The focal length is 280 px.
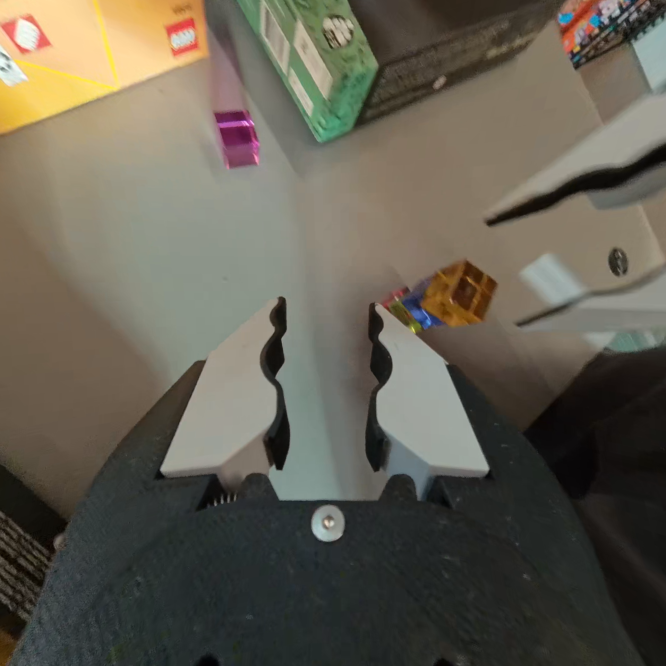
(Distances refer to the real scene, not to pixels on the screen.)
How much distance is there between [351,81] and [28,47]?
172mm

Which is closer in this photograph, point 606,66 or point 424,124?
point 424,124

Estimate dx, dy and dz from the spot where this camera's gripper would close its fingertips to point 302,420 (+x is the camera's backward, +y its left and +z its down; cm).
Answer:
(-6.0, 2.3, 8.1)

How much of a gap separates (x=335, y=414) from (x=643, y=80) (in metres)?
2.28

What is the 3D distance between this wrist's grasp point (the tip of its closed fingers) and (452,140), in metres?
0.23

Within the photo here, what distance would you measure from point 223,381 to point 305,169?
0.20 metres

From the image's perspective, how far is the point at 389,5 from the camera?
7.17 inches

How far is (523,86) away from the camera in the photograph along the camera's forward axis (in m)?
0.30

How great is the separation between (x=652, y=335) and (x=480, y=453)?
2124mm

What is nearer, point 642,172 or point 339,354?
point 642,172

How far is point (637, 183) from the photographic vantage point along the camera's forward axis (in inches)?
4.96

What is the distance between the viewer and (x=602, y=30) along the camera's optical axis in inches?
40.09

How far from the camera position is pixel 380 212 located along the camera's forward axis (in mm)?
242

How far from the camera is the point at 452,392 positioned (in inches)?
3.24

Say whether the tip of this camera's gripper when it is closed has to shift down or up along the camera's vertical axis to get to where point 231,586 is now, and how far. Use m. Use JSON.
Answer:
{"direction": "down", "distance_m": 0.053}

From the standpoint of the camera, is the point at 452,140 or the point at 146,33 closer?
the point at 146,33

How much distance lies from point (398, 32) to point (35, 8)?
0.644ft

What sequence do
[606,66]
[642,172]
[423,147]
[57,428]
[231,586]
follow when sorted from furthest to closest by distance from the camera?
[606,66], [423,147], [57,428], [642,172], [231,586]

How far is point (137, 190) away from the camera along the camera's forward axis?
189 mm

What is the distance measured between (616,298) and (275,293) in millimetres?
185

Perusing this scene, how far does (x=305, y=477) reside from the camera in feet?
0.69

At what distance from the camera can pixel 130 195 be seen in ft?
0.61

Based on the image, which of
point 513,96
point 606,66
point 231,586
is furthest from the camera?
point 606,66

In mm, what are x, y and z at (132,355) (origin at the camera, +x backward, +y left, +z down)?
(-183, 131, 15)

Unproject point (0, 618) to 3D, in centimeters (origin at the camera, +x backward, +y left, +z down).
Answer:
(-11.5, 13.7, 11.8)

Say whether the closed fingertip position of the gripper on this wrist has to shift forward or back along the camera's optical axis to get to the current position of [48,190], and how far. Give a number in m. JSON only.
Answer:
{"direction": "forward", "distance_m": 0.022}

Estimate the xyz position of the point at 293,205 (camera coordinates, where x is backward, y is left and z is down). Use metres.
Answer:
(-0.220, 0.031, -0.100)
